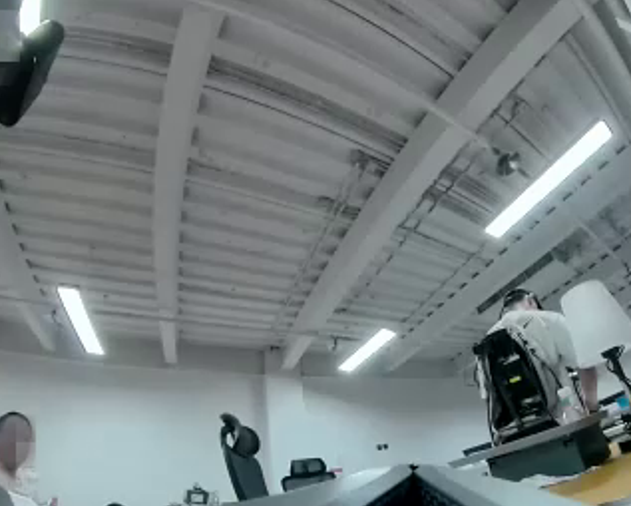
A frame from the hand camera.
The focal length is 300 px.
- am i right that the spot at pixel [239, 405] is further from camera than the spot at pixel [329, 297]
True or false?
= true
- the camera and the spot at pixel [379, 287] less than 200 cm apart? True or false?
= false
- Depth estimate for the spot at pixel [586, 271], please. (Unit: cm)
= 295
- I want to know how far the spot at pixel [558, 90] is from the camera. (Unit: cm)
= 175
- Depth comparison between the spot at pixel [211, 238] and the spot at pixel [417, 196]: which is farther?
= spot at pixel [211, 238]
